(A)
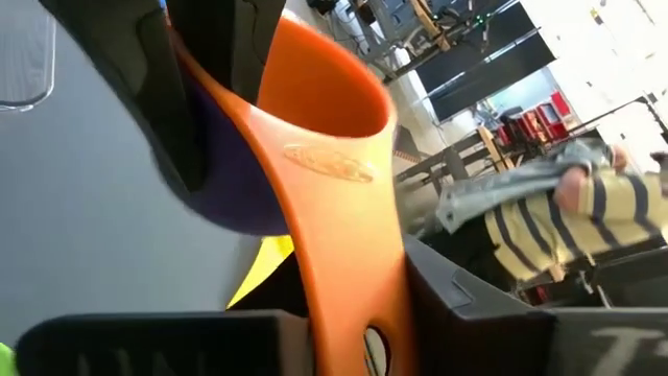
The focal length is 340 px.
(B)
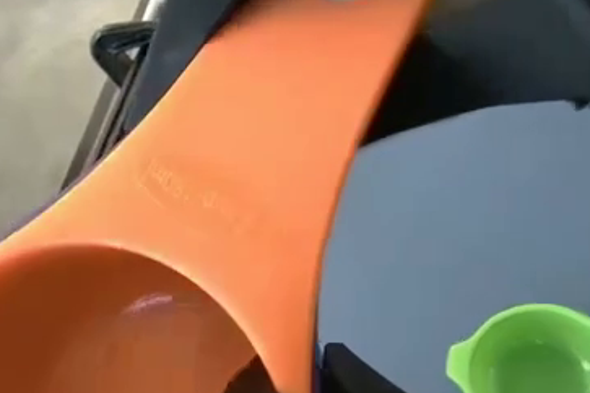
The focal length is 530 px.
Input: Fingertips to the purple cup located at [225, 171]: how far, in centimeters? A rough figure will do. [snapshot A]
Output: 5
